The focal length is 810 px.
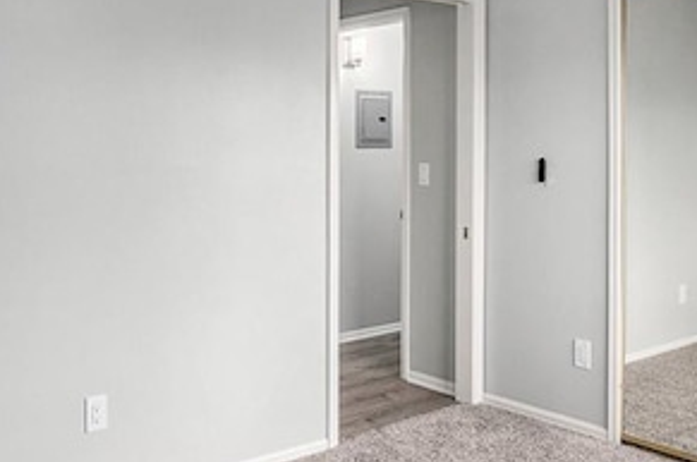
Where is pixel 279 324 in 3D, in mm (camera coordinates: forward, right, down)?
(3444, -298, 382)

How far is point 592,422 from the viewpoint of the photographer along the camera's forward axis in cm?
387

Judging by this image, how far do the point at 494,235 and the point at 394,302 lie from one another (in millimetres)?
1829

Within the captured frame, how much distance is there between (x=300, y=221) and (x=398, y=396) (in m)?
1.41

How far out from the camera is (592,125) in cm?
375

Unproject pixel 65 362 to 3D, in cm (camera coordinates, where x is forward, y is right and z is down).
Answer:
(283, -99, 45)

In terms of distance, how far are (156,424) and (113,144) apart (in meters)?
1.07

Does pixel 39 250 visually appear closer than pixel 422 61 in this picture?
Yes

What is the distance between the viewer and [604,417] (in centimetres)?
382

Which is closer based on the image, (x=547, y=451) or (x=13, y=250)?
(x=13, y=250)

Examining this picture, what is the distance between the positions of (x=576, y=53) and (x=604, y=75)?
19 centimetres

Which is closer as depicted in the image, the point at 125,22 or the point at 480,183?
the point at 125,22

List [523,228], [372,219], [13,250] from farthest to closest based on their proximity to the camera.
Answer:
[372,219] > [523,228] > [13,250]

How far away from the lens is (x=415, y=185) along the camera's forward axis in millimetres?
4638

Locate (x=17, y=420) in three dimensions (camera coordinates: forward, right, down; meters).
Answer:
(2.74, -1.12, 0.63)

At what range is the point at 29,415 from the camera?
277cm

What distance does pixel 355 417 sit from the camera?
4.08m

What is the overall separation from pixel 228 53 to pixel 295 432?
5.34 ft

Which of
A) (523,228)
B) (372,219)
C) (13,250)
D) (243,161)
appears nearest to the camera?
(13,250)

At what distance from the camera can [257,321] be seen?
337 centimetres

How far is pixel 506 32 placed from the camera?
13.3 feet

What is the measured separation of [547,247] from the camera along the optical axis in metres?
3.97

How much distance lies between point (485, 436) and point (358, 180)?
2356 millimetres
